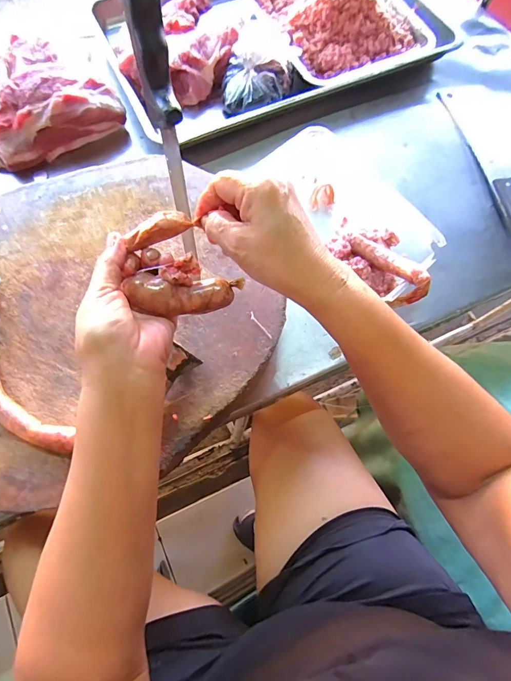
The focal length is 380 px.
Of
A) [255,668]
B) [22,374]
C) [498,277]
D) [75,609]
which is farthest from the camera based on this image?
[498,277]

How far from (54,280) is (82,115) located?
0.316 m

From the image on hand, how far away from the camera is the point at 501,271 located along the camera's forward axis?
58.9cm

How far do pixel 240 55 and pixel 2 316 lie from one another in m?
0.544

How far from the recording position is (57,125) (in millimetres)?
561

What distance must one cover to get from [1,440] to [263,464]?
33.5cm

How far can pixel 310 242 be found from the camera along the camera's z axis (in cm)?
28.4

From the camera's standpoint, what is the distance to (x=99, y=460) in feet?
0.855

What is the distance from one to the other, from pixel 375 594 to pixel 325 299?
351 millimetres

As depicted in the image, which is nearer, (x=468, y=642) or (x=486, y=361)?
(x=468, y=642)

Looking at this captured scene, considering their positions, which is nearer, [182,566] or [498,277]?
[498,277]

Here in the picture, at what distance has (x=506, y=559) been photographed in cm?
28.2

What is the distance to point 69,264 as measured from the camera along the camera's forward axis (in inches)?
17.02

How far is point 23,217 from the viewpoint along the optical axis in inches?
17.54

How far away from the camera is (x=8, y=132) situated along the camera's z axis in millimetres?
540

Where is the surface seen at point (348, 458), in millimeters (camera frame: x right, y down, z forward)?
(127, 163, 544)

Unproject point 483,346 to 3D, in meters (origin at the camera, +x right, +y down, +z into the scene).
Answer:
(0.386, 0.009, 0.688)

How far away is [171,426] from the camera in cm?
37.4

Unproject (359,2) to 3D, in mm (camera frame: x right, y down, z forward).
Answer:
(174, -574, 663)

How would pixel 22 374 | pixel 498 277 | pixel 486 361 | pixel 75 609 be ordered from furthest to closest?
pixel 486 361, pixel 498 277, pixel 22 374, pixel 75 609

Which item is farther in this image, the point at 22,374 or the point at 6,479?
the point at 22,374

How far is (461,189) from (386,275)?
239mm

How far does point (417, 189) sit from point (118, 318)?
0.544 metres
